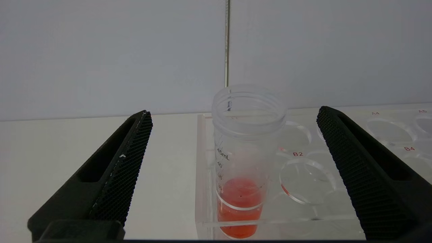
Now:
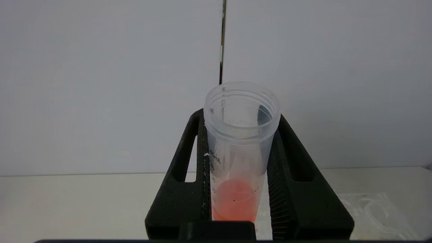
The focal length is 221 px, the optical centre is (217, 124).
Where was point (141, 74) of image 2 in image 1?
out of view
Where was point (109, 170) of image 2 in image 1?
[82, 111]
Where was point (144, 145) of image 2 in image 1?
[123, 68]
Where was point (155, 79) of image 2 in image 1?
out of view
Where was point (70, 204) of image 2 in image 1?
[24, 151]
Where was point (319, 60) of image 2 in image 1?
out of view
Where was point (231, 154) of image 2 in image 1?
moved
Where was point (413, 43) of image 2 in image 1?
out of view
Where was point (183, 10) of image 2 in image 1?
out of view
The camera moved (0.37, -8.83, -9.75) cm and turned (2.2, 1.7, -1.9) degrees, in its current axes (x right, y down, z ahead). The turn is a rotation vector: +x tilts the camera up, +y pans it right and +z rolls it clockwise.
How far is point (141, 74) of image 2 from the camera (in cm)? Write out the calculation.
In image 1: out of view, so can't triangulate
Depth: about 26.2 cm
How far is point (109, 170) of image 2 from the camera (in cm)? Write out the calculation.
In image 1: (82, 111)
Lens distortion: small
With the camera's turn undone = (82, 111) rotated by (-2.2, -1.7, 1.9) degrees = (73, 115)
Shift in y = 115 - 170 = -55 px
Pixels from centre = 115 - 124 = -9 px
Depth = (focal length * move down - pixels from centre * move ahead) / shift = (221 * (-8.83) - (-9) * (-9.75)) / (-55) = (-1951.43 - 87.75) / (-55) = -2039.18 / (-55) = 37.1 cm
